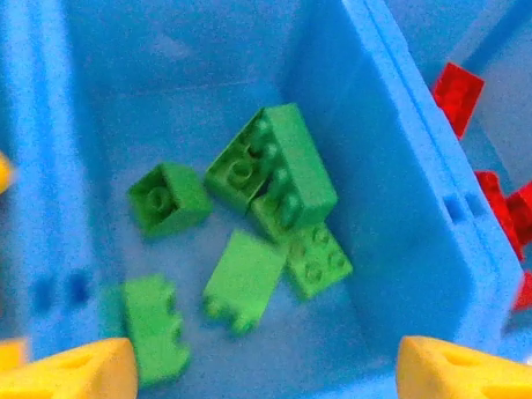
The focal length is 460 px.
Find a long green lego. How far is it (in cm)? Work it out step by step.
Pixel: (154, 325)
Opposite edges: (144, 278), (167, 379)
Apparent size = √((167 - 144)² + (379 - 278)²) = 104 px
True size ≈ 4.8 cm
Depth = focal length · true size / apparent size = 460 · 4.8 / 104 = 21.2 cm
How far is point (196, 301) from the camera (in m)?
0.251
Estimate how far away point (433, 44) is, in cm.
33.7
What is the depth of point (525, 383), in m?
0.070
